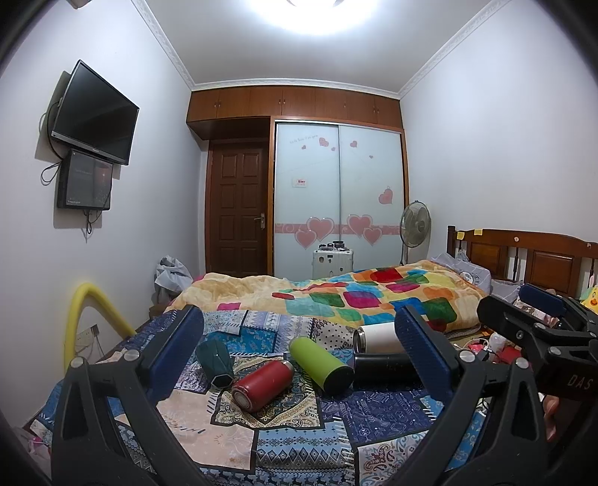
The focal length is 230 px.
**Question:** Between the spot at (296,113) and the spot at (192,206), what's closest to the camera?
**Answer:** The spot at (296,113)

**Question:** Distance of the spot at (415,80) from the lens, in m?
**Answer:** 1.80 m

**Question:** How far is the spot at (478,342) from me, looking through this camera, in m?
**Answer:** 0.68 m

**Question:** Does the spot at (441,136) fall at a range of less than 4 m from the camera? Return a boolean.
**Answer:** True

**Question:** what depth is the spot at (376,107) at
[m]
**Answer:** 2.27 m

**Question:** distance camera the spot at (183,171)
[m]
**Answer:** 2.26 m

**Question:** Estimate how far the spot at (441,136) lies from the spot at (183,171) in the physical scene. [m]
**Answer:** 2.66 m

